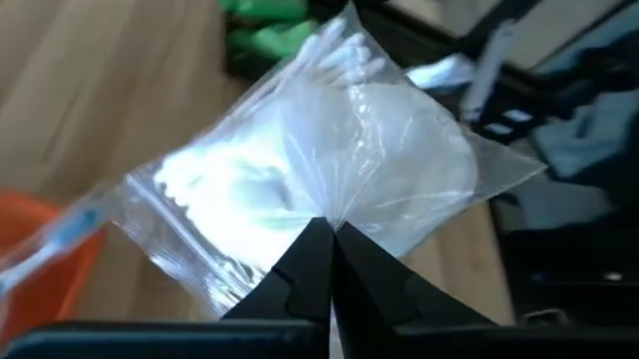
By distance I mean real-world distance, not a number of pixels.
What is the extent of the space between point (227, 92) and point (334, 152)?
34.8 cm

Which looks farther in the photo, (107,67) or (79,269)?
(107,67)

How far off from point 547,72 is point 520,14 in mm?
258

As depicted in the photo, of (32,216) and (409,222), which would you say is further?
(32,216)

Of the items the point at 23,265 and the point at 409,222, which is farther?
the point at 23,265

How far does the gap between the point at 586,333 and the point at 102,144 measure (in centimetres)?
36.6

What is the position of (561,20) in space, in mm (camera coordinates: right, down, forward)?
(1982, -1305, 3432)

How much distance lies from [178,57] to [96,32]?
8.2 centimetres

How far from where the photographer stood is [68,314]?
22.3cm

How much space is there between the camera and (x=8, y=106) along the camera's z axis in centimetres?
30.9

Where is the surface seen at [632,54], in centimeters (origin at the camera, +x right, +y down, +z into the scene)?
(53.1, -21.3, 72.2)

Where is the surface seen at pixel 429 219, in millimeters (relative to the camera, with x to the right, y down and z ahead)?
(31, 11, 119)

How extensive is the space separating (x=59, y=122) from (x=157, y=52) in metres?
0.130

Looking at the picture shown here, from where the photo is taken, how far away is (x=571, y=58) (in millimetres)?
781

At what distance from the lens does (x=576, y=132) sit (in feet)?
2.704

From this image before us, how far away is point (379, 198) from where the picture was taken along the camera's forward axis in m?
0.113

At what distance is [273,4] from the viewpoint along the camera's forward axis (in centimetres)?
41.8

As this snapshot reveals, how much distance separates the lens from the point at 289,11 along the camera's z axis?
0.429 m

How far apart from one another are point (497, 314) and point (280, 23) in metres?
0.398

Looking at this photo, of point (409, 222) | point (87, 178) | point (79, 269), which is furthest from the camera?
point (87, 178)

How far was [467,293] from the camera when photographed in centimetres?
45.9

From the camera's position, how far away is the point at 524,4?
595 millimetres

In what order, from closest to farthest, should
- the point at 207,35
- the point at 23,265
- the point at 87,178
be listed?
the point at 23,265
the point at 87,178
the point at 207,35
